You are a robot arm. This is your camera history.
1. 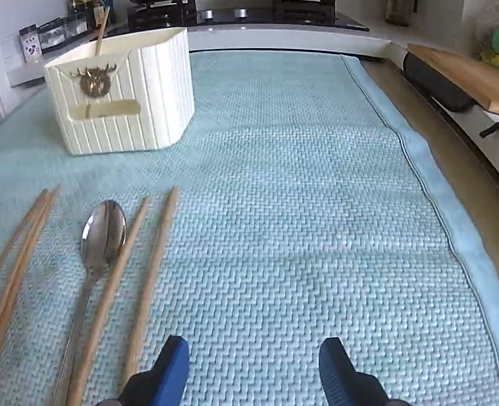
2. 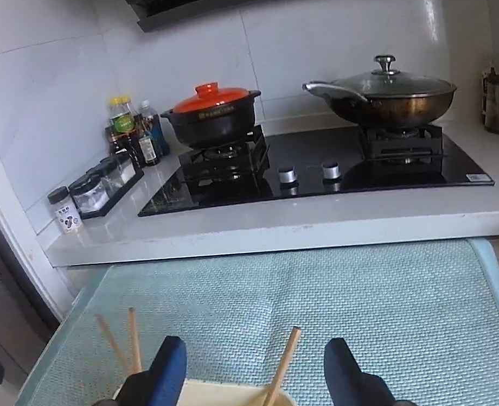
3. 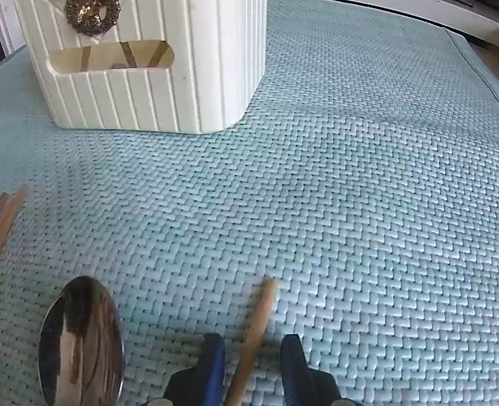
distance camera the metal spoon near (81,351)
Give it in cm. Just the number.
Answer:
9.9
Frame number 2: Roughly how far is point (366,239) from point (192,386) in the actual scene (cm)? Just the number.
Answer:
38.6
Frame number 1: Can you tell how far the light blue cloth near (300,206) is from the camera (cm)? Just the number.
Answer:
29.7
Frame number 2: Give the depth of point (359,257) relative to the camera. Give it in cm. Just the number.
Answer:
51.7
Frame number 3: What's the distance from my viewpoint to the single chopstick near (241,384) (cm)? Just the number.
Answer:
11.1
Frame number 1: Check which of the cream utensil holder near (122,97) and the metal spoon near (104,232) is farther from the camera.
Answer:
cream utensil holder
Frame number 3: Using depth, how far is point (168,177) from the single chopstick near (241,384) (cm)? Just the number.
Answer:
12.0
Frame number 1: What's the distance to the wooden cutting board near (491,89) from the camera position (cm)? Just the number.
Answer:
37.9
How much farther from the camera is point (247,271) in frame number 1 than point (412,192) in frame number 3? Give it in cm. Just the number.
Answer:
5.5
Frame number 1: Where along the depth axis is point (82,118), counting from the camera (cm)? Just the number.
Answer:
35.5
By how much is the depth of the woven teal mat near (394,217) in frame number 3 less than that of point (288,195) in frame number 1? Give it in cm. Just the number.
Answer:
14.2
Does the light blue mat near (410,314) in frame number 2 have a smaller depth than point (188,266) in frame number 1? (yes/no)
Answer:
no
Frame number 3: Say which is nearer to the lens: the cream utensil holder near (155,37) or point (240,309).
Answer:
point (240,309)
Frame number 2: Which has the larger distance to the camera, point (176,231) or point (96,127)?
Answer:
point (96,127)
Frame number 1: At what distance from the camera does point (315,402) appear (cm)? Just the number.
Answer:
16.0
